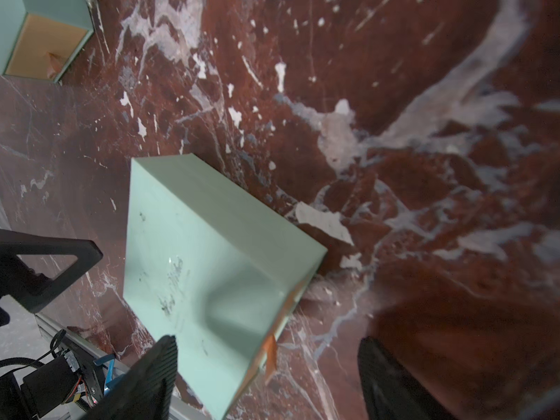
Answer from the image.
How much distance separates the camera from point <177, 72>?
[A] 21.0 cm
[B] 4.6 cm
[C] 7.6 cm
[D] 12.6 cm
[D]
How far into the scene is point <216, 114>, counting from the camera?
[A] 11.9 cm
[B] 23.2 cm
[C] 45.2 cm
[A]
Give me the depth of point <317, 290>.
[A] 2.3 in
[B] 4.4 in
[B]
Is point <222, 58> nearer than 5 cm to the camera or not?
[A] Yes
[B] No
[B]
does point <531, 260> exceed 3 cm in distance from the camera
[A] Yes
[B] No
[A]
